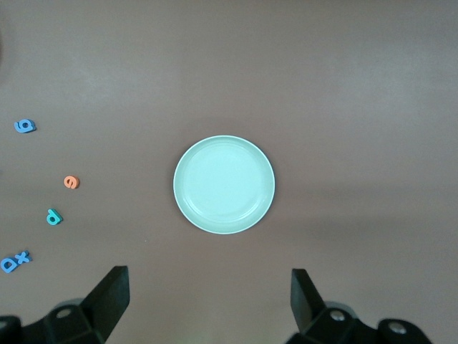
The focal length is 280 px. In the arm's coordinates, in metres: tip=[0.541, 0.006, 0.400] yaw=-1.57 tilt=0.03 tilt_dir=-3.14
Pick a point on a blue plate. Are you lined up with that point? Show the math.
Blue plate: pixel (223, 179)
Where the gripper would land: (223, 173)
Gap right in the image ≈ 0.000 m
Gap up in the image ≈ -0.013 m
Image right, in the arm's axes = (cos(yaw), sin(yaw)) = (cos(-1.57), sin(-1.57)) = (0.001, -1.000)
Image up, in the arm's axes = (-sin(yaw), cos(yaw)) = (1.000, 0.001)
Move = gap right × image right + gap up × image up = 0.000 × (0.001, -1.000) + (-0.013) × (1.000, 0.001) = (-0.013, 0.000) m
Goal = tip + move = (0.541, 0.006) + (-0.013, 0.000) = (0.528, 0.006) m
Distance to move = √((-0.013)² + 0.000²) = 0.013 m
Lined up (within 0.02 m)? 0.013 < 0.02, so yes
